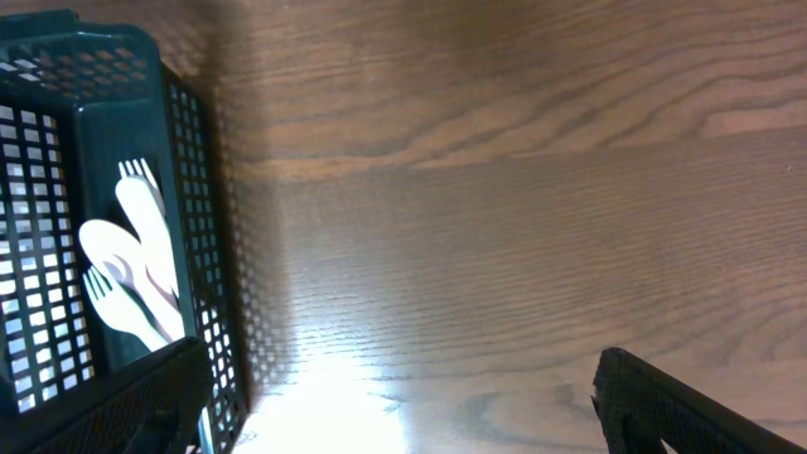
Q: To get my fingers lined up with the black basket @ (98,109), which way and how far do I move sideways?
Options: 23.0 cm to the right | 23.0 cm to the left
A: 23.0 cm to the left
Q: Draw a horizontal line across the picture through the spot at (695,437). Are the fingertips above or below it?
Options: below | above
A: above
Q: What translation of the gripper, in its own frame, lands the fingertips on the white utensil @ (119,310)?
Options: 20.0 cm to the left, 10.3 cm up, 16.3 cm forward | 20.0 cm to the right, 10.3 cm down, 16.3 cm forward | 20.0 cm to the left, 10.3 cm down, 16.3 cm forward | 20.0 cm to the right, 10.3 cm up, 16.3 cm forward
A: 20.0 cm to the left, 10.3 cm down, 16.3 cm forward
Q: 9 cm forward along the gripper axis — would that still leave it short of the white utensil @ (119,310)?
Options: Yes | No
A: Yes
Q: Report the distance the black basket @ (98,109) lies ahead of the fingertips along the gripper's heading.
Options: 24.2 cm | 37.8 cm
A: 24.2 cm
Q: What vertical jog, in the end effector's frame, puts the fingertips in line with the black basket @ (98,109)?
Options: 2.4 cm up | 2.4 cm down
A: 2.4 cm up
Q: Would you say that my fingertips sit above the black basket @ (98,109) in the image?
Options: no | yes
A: no
